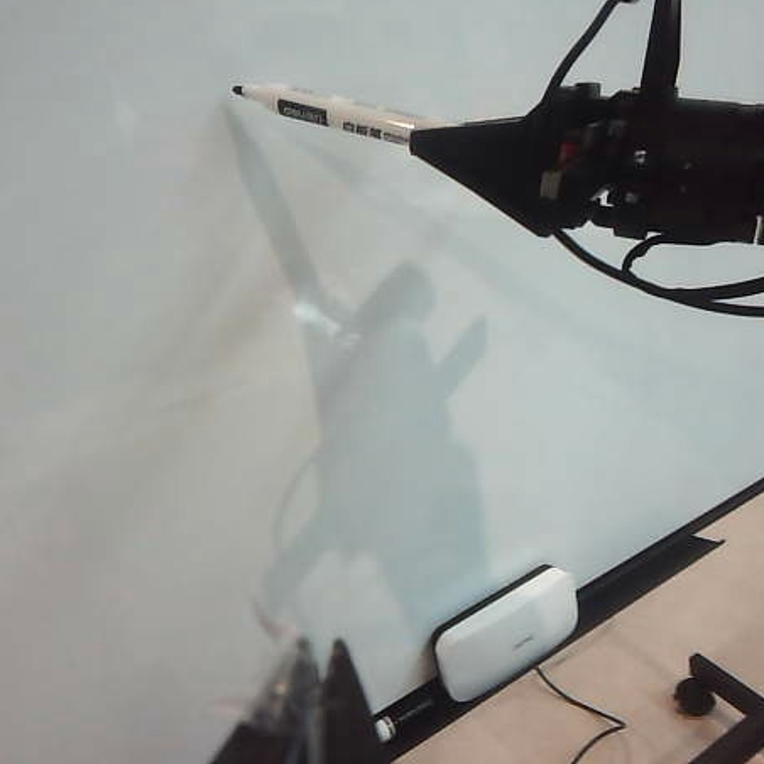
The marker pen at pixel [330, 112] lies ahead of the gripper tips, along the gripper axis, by 0.336 m.
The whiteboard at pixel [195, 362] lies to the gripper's left.
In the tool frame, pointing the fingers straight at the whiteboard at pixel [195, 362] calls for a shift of 0.108 m to the left and 0.137 m down.
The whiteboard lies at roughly 0.445 m from the camera.
